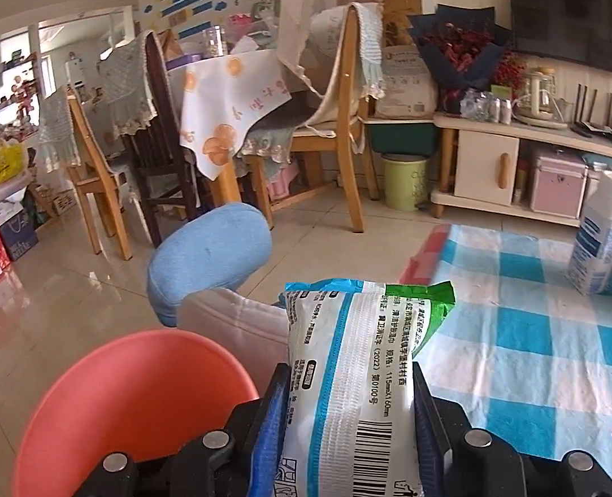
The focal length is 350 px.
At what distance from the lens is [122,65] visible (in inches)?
40.40

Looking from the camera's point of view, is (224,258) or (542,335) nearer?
(542,335)

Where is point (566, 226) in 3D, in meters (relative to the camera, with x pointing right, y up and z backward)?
(1.090, 0.126, -1.172)

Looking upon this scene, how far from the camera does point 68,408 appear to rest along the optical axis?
22.0cm

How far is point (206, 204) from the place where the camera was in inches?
57.60

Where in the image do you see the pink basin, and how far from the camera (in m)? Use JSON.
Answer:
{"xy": [124, 409], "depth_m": 0.260}

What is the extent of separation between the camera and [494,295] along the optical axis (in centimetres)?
31.4

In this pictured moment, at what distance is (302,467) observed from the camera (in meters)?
0.08

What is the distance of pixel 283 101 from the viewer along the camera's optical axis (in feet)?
3.97

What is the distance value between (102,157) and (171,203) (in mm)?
409

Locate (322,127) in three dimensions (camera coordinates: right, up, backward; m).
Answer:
(0.052, 0.456, -1.254)

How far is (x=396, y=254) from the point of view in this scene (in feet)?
4.08

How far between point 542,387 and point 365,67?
3.854 ft

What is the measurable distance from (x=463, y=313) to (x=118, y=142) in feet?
5.28

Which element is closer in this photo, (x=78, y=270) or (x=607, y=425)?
(x=607, y=425)

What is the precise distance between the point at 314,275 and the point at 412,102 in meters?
0.85

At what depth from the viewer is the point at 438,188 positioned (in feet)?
4.55

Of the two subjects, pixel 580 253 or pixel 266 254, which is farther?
pixel 266 254
